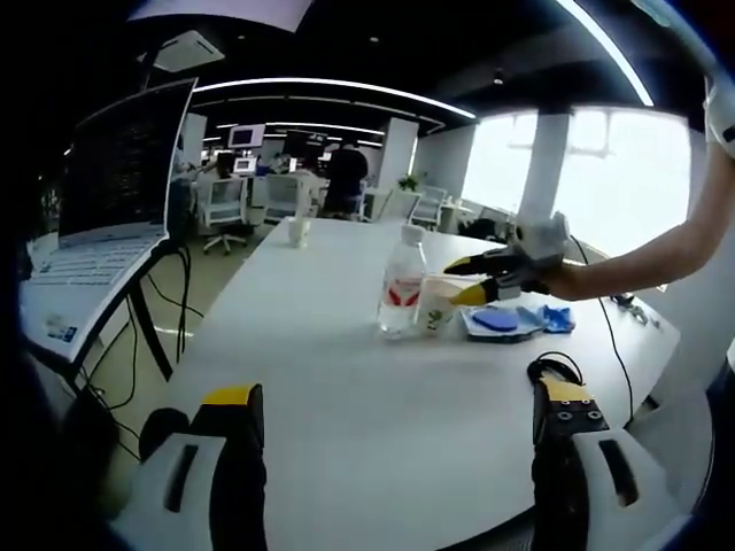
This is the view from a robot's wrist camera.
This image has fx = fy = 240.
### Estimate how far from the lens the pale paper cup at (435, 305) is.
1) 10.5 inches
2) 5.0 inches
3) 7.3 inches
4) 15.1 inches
4

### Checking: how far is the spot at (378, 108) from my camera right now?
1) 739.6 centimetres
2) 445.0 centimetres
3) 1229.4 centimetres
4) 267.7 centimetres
2

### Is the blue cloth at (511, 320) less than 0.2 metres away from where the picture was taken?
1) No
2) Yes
1

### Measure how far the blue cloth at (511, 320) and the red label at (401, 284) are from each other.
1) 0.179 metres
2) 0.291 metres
2

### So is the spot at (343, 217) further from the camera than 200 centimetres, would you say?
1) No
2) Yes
2

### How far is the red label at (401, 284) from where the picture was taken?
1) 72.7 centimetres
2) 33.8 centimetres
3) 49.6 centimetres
2

